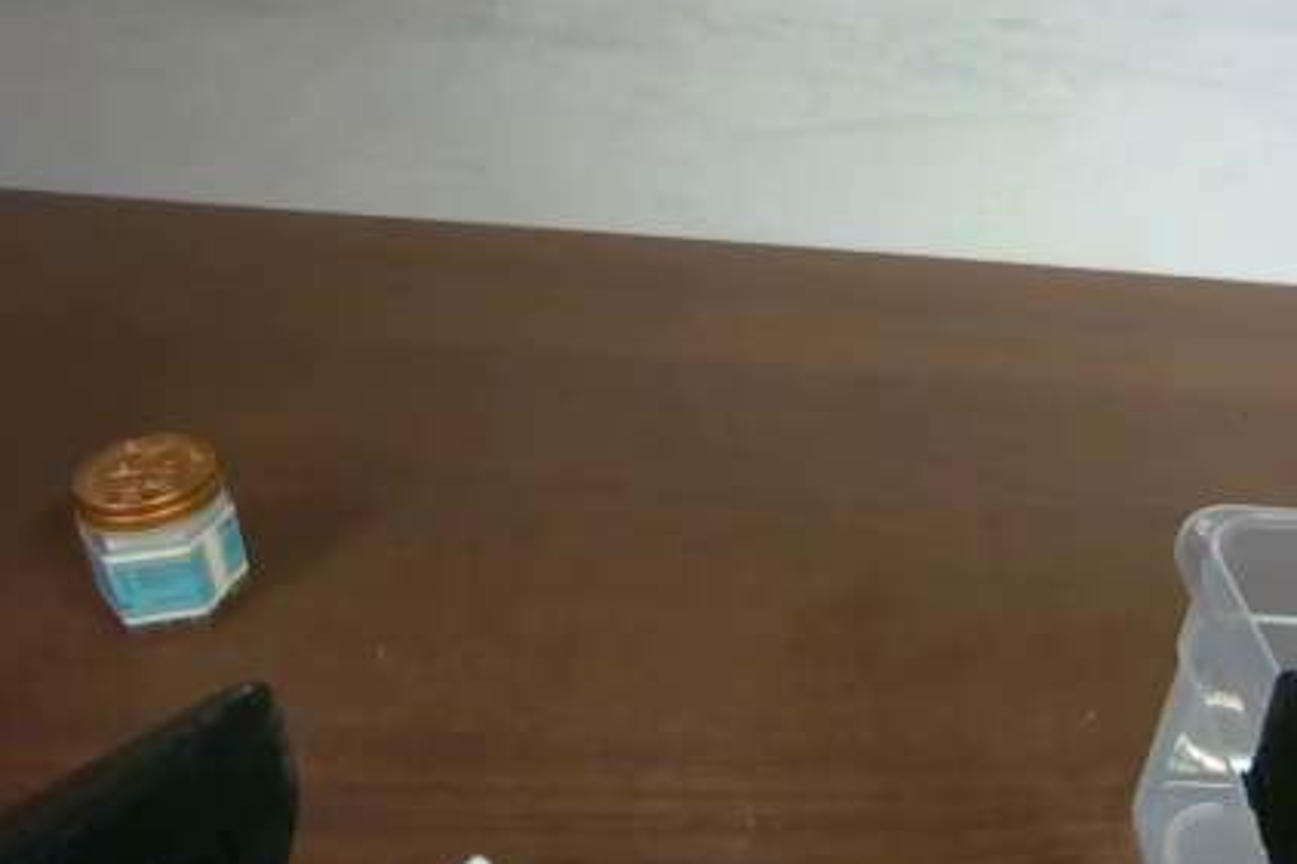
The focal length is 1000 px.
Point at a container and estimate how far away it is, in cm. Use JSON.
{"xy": [155, 508], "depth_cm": 29.9}
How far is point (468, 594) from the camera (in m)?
0.346
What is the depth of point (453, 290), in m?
0.541
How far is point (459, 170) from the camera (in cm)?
60.7
